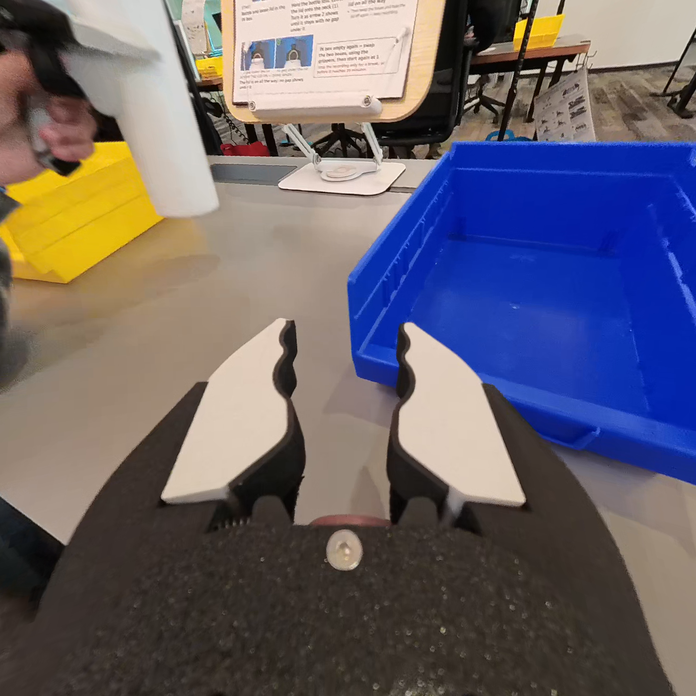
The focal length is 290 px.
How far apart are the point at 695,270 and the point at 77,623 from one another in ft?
1.11

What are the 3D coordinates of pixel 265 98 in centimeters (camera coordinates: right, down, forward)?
(-12.9, -39.2, 45.8)

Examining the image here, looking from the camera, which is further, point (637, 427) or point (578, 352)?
point (578, 352)

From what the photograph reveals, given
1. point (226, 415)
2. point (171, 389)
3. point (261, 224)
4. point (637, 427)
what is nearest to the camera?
point (226, 415)

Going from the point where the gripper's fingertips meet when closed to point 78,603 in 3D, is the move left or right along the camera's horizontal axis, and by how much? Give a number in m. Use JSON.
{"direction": "left", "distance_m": 0.042}

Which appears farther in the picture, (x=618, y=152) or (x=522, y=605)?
(x=618, y=152)

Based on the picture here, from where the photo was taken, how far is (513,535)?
0.06 metres

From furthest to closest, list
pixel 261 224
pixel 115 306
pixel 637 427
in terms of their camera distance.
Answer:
1. pixel 261 224
2. pixel 115 306
3. pixel 637 427

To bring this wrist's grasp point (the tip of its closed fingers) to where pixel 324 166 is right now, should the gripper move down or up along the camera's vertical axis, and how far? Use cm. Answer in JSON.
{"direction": "up", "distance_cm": 37.5}

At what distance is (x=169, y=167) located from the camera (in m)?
0.30

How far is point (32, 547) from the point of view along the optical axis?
23.2 centimetres

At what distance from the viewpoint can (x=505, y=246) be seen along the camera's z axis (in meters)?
0.36

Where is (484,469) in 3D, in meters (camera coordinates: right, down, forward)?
(0.031, 0.028, 0.066)

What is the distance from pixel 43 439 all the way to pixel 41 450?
0.037ft

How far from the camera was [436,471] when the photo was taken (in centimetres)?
6.6

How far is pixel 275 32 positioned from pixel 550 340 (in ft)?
1.87

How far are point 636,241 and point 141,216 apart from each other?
67.0cm

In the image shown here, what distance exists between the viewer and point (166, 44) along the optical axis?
25.6 cm

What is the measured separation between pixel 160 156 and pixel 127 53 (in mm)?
73

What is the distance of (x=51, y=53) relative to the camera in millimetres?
224

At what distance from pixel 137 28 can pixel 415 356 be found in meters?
0.35

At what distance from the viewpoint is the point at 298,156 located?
10.307ft

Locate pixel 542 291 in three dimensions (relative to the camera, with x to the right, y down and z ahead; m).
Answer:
(0.197, -0.057, 0.296)

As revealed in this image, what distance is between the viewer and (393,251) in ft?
0.72

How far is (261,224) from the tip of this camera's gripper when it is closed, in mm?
408

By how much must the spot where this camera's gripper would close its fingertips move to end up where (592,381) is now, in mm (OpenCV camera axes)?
(186, 36, 79)

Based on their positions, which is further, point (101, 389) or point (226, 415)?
point (101, 389)
